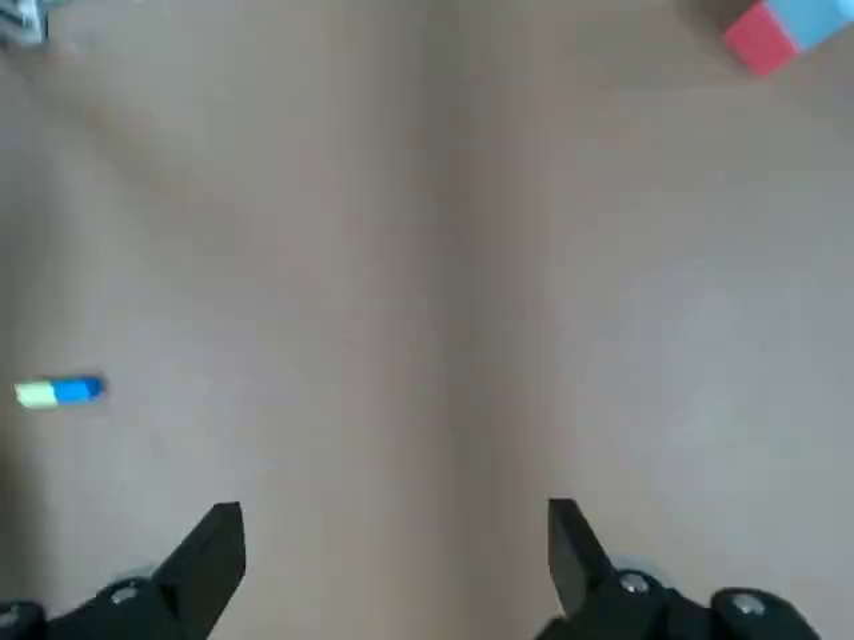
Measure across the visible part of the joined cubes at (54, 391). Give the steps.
True span ≈ 10.1 cm
Edge pixels: (16, 395), (105, 388)
Span in pixels = √((105 − 16)² + (395 − 388)²) = 89 px
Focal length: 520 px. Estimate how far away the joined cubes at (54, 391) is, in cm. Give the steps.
Distance = focal length × true span / span in pixels = 520 × 10.1 / 89 = 59.0 cm
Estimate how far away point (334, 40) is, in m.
0.547
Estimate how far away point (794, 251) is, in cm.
51.8
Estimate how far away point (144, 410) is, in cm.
59.3
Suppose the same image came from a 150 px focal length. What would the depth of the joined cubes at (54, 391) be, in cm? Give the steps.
Distance = focal length × true span / span in pixels = 150 × 10.1 / 89 = 17.0 cm
